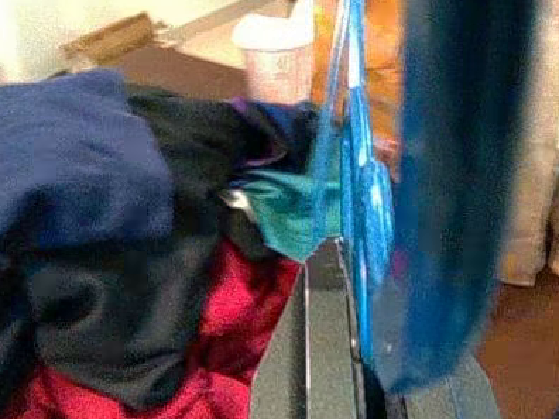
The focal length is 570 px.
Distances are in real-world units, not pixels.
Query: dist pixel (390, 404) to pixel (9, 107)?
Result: Measured in 3D, the distance from pixel (390, 404) to pixel (9, 107) is 25.3 cm.
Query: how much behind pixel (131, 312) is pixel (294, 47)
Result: The front-to-back separation from pixel (131, 312) back to pixel (294, 47) is 33.6 cm.
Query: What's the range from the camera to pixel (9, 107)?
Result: Pixel (9, 107) sits 27.0 cm from the camera.
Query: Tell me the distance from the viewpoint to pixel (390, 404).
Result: In this image, the depth of pixel (390, 404) is roughly 7.1 cm.
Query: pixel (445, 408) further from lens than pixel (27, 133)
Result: No
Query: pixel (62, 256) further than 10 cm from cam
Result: Yes
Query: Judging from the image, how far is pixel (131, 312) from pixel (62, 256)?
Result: The straight-line distance between pixel (131, 312) and pixel (62, 256) is 3.8 cm.
